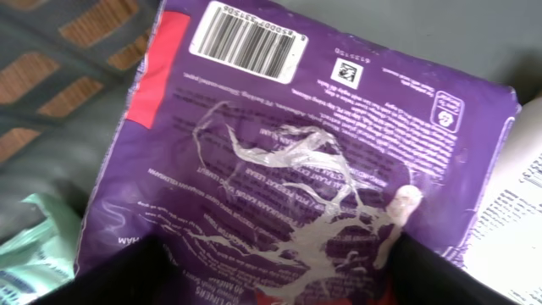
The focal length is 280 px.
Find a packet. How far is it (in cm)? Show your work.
Location: (268, 141)
Edges: (123, 118), (462, 241)
Span in the image = √((462 − 123)² + (241 − 118)²) = 361 px
Actual span ≈ 10.6 cm
Depth = focal length × actual span ÷ span in the image = 280 × 10.6 ÷ 361 = 8.2 cm
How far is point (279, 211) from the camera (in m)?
0.08
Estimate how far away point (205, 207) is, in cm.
7.8
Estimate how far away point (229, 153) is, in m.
0.08
